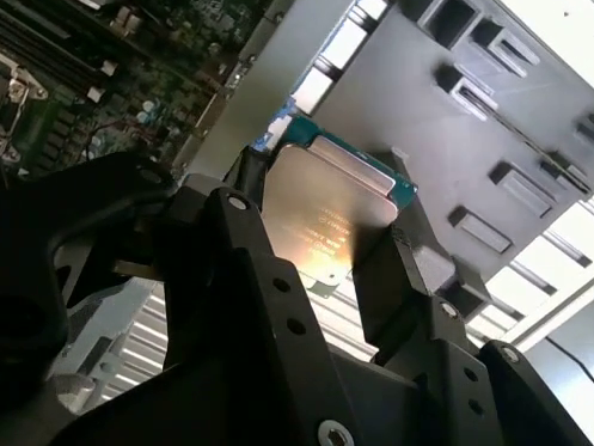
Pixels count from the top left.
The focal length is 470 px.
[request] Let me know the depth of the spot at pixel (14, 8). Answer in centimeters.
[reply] 29.3 centimeters
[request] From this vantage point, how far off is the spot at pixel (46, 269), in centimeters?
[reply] 7.1 centimeters
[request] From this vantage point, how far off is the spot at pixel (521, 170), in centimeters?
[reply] 36.6 centimeters
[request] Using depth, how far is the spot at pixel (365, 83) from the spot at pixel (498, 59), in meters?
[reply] 0.089 meters
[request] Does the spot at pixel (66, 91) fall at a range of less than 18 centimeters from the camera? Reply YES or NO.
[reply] NO
